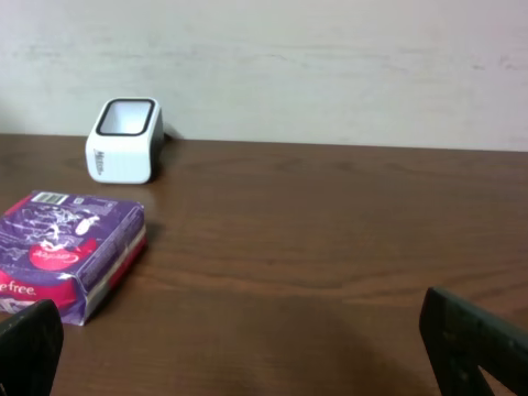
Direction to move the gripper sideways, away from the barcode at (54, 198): right.
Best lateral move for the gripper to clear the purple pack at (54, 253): right.
